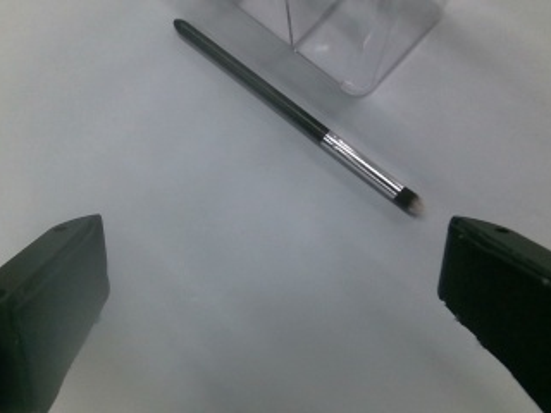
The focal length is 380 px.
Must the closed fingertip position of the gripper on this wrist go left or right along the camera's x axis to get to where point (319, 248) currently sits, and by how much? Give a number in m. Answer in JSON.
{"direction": "right", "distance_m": 0.022}

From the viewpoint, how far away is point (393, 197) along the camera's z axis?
6.66 inches

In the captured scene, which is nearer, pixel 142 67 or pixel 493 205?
pixel 493 205

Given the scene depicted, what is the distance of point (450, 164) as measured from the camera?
0.17 meters

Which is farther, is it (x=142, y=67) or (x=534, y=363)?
(x=142, y=67)

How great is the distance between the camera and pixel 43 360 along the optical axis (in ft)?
0.21

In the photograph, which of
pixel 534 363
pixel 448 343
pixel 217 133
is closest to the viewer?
pixel 534 363

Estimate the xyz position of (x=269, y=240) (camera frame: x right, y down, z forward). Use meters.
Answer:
(-0.003, 0.016, 0.174)

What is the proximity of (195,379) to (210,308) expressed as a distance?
0.03m

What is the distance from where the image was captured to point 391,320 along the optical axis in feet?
0.54

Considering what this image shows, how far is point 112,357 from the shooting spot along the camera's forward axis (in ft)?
0.57

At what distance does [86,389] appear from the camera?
0.569ft

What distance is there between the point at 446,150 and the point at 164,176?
0.430 ft

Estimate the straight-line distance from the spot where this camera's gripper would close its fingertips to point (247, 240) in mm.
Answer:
64

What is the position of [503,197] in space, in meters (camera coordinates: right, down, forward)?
(0.095, -0.004, 0.165)

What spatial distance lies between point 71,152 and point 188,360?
0.409ft

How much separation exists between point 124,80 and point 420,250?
170 mm

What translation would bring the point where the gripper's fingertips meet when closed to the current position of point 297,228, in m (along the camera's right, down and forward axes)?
(0.012, 0.004, 0.060)

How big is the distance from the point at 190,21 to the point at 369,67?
9.6cm

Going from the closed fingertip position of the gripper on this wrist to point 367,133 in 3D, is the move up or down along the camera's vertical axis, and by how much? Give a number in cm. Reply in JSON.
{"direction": "up", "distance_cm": 4.0}

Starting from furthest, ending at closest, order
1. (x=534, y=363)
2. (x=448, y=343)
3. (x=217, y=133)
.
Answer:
1. (x=217, y=133)
2. (x=448, y=343)
3. (x=534, y=363)

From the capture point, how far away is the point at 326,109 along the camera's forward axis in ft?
0.59

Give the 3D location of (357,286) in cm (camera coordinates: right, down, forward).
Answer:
(3.5, 3.5, 16.7)

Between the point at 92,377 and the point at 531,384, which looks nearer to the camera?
the point at 531,384

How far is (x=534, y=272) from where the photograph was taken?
73 mm

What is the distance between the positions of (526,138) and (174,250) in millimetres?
162

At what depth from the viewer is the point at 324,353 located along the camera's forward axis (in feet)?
0.54
